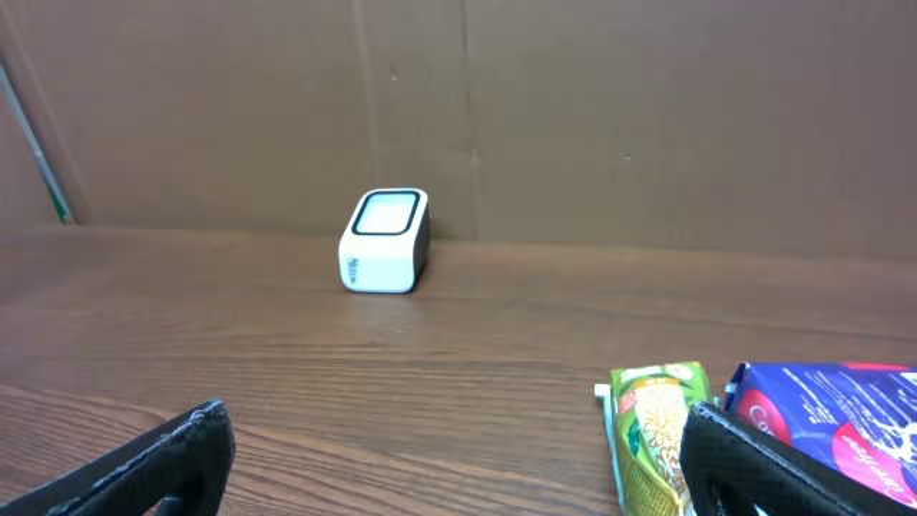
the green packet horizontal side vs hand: right
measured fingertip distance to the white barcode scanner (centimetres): 44
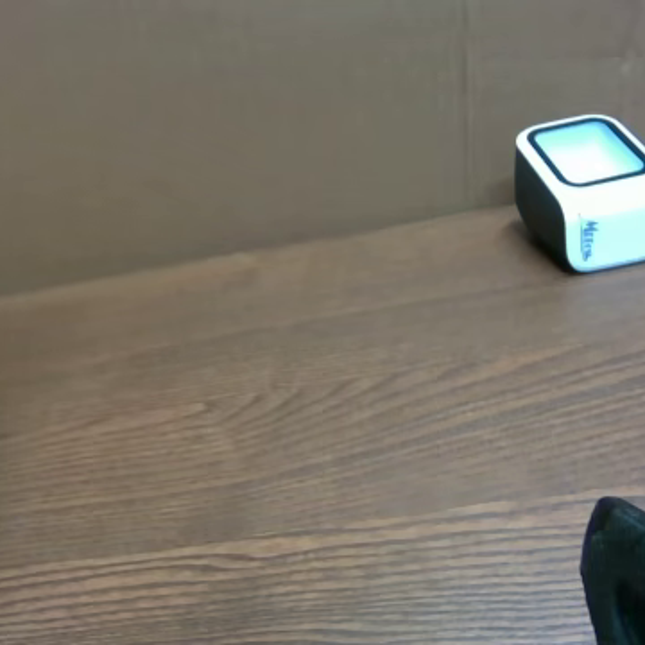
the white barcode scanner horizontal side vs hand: right
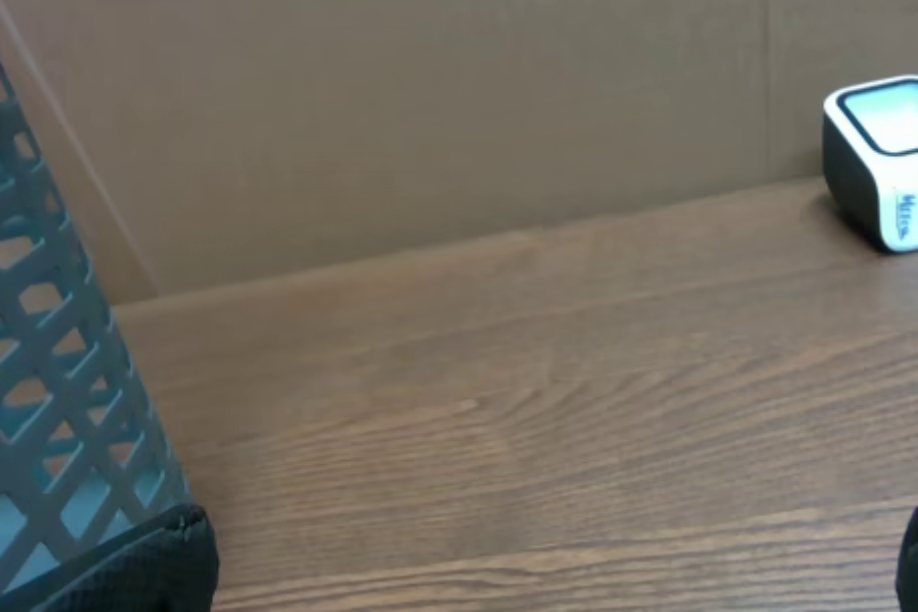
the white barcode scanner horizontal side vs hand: right
